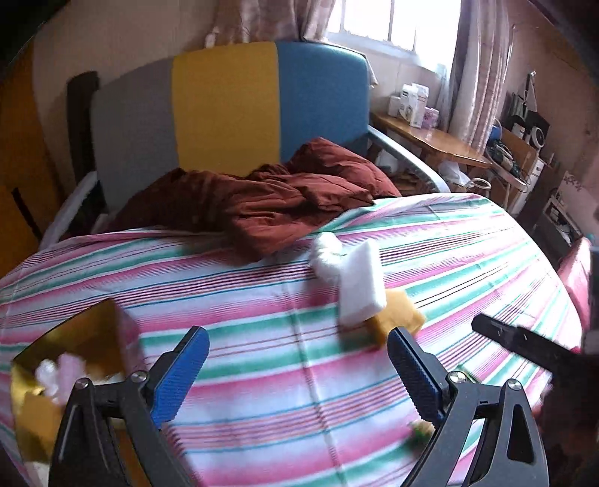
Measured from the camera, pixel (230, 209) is 302 millimeters away.
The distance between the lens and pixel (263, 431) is 176 millimeters.
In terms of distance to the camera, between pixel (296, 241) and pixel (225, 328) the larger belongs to pixel (296, 241).
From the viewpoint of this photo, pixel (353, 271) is 270 millimeters away.
